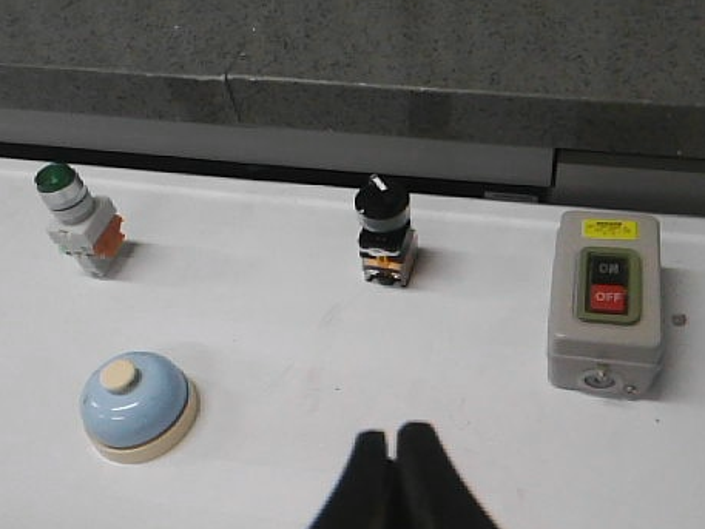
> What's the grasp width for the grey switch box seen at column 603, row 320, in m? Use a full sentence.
A grasp on the grey switch box seen at column 603, row 320 requires a jaw opening of about 0.057 metres.
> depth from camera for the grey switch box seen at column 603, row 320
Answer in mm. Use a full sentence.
The grey switch box seen at column 603, row 320 has a depth from the camera of 404 millimetres.
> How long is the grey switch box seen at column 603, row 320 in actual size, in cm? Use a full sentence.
Along its longest axis, the grey switch box seen at column 603, row 320 measures 10.8 centimetres.
